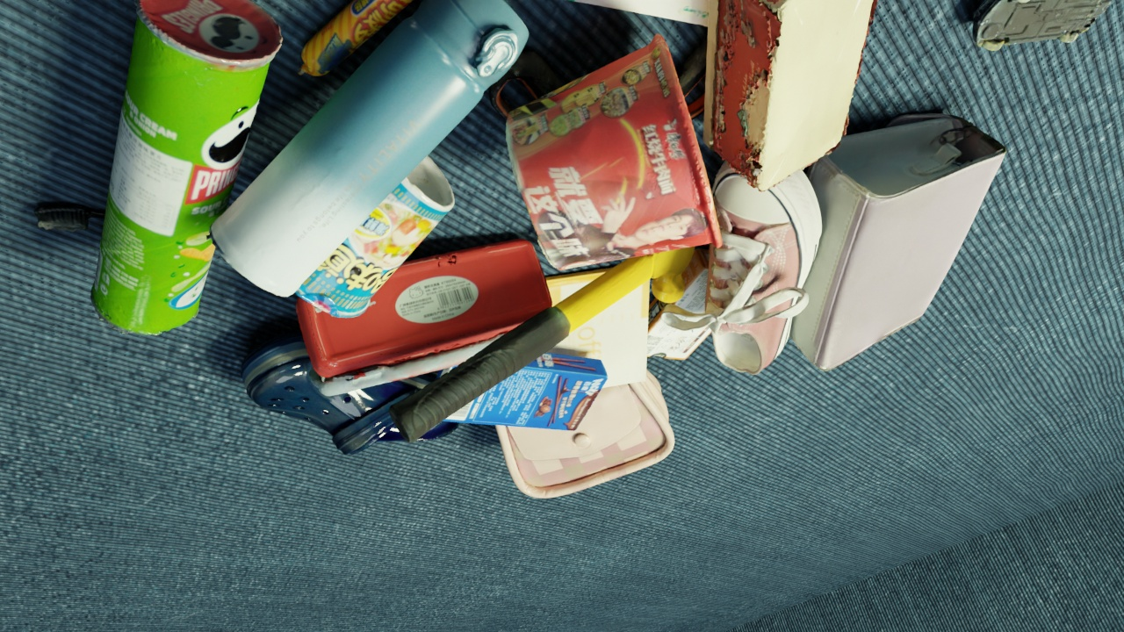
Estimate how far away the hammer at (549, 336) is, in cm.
64.2
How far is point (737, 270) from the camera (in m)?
0.633
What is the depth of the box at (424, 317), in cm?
67.7
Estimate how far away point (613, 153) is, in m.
0.463
